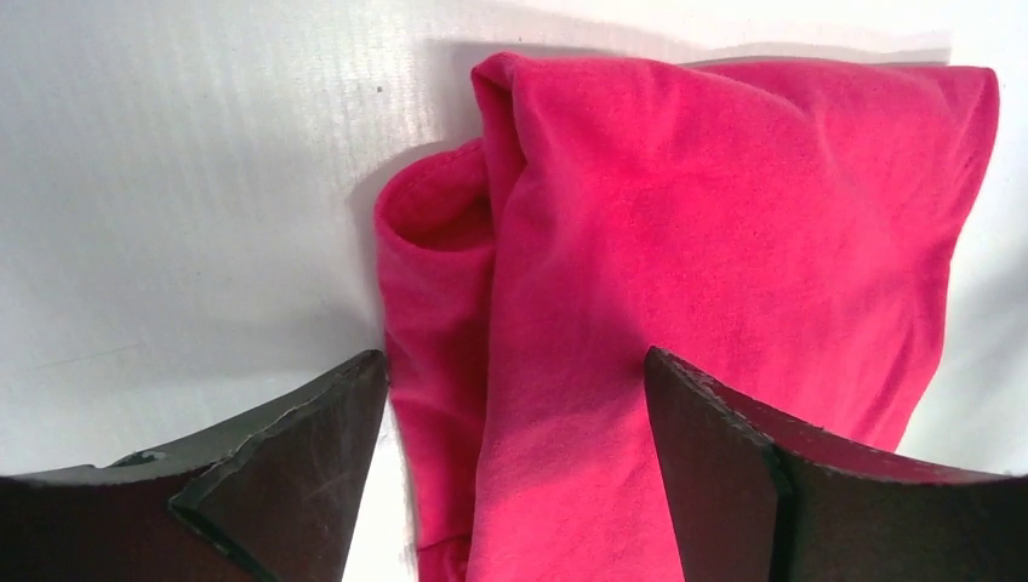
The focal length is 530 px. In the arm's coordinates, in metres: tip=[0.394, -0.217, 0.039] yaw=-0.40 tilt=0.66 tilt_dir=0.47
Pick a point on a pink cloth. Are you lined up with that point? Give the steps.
Pink cloth: pixel (704, 211)
Where the gripper would land if lowered straight down: (508, 362)
Offset right in the image: about 0.060 m
Offset up in the image: about 0.038 m
Image right, in the arm's axes = (cos(yaw), sin(yaw)) = (cos(-0.40), sin(-0.40)) = (0.921, -0.389)
Image up, in the arm's axes = (-sin(yaw), cos(yaw)) = (0.389, 0.921)
Move = offset right * image right + offset up * image up = 0.060 * (0.921, -0.389) + 0.038 * (0.389, 0.921) = (0.070, 0.012) m
Goal = tip + move = (0.394, -0.217) + (0.070, 0.012) = (0.464, -0.205) m
Distance to move = sqrt(0.070^2 + 0.012^2) = 0.071 m
Lined up (within 0.02 m)? 0.071 >= 0.02, so no
